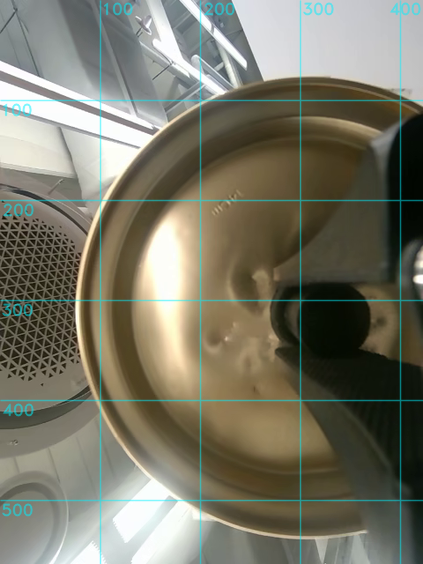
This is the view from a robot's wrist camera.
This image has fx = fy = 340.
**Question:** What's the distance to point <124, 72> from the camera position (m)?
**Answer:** 2.46 m

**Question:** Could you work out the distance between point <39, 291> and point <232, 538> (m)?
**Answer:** 2.76 m

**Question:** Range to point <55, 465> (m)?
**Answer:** 1.94 m

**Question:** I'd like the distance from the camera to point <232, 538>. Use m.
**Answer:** 2.42 m

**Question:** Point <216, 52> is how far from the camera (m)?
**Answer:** 4.55 m

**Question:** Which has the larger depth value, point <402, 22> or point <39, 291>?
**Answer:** Point <402, 22>

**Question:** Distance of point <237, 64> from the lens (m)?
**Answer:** 4.29 m

